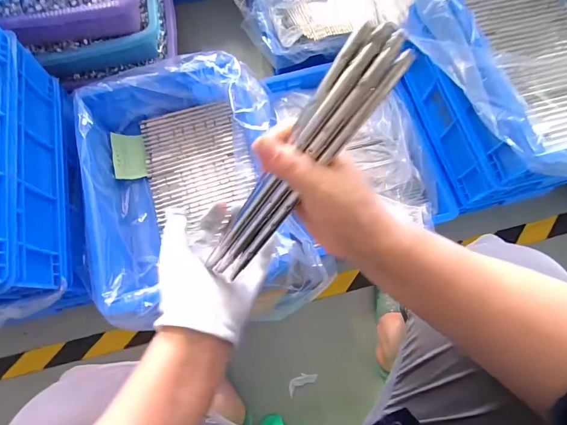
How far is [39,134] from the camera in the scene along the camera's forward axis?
0.549 metres

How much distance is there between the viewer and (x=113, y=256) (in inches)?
21.45

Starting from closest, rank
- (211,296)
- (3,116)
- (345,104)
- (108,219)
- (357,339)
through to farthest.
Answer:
(345,104) → (211,296) → (3,116) → (108,219) → (357,339)

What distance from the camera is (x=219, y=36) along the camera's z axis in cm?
100.3

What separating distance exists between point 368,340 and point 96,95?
0.688 metres

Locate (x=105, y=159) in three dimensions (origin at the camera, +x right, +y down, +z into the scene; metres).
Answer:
(-0.333, -0.099, 0.630)

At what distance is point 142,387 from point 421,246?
0.698 feet

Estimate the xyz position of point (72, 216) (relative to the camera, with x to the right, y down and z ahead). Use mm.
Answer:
(-361, 7, 575)

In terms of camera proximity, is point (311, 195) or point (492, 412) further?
point (492, 412)

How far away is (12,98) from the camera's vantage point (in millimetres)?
498

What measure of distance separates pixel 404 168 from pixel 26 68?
692mm

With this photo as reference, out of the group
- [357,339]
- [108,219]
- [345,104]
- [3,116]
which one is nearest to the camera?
[345,104]

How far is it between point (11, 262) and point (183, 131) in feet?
1.238

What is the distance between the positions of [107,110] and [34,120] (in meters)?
0.127

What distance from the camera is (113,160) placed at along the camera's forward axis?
0.659 metres

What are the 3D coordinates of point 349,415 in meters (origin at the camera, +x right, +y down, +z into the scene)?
(0.123, 0.380, 0.630)

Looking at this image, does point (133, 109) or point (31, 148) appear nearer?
point (31, 148)

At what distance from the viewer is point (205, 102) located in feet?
2.303

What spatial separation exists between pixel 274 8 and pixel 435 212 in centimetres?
57.3

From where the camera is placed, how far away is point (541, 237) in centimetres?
73.3

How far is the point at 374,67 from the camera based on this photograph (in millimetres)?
196

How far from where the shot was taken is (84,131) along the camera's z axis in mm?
583
